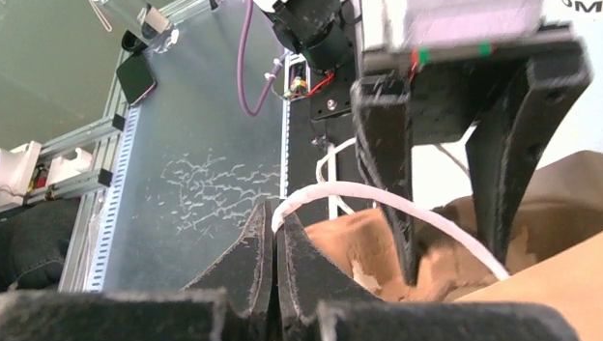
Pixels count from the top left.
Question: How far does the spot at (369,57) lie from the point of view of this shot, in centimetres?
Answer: I'd say 16.9 centimetres.

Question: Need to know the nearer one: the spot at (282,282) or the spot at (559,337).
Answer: That's the spot at (559,337).

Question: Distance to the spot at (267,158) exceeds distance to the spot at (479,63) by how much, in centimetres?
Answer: About 43.1 centimetres.

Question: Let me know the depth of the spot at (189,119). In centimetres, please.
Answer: About 72.1 centimetres.

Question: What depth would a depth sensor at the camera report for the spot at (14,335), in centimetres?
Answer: Around 3.0 centimetres.

